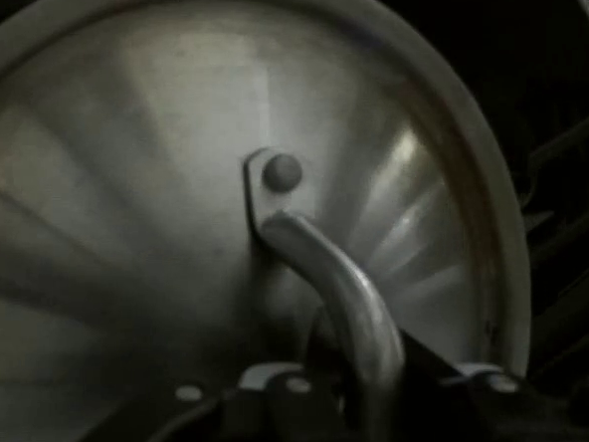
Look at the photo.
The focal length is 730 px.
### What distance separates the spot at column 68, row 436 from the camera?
6.1 in.

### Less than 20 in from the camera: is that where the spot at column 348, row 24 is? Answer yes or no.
Yes.

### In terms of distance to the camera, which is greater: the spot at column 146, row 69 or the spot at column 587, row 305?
The spot at column 587, row 305.

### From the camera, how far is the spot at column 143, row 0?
6.1 in.

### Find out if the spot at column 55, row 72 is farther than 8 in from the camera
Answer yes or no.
No.

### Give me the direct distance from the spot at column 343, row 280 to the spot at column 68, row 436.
2.7 in.

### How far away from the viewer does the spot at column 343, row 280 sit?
5.9 in.

